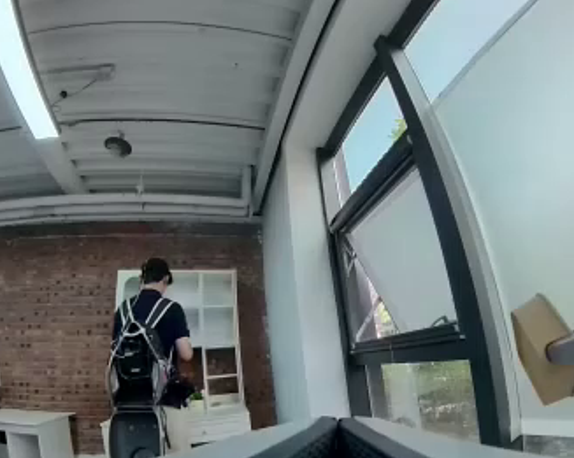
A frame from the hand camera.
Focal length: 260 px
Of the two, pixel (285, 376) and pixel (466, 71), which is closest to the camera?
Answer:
pixel (466, 71)
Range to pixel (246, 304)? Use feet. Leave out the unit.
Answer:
8.2
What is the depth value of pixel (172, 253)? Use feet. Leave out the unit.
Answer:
8.4
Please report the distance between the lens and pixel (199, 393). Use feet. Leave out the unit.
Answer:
5.8
